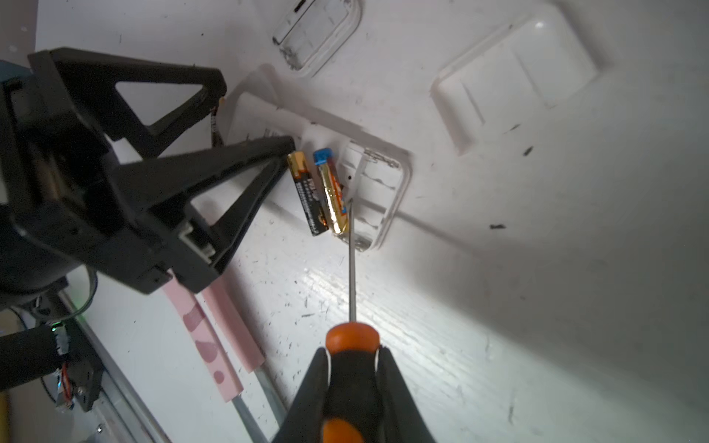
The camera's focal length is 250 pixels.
The range from the camera to the orange-and-black screwdriver near (x=351, y=383) is 7.0 cm.
The spot at pixel (x=481, y=137) and the spot at pixel (x=355, y=414) sit about 11.5 cm from each other.
The range from the camera to the spot at pixel (x=236, y=335) is 18.2 cm.
From the viewpoint of this photo, the spot at pixel (x=355, y=414) is 6.3 cm away.
Between the spot at pixel (x=159, y=222) and the orange-and-black screwdriver near (x=351, y=383), the distance is 8.6 cm.
The camera sees the spot at pixel (x=481, y=137) at a depth of 11.8 cm.
Between the spot at pixel (x=478, y=371) and the spot at pixel (x=159, y=222), the one closer to the camera is the spot at pixel (x=159, y=222).
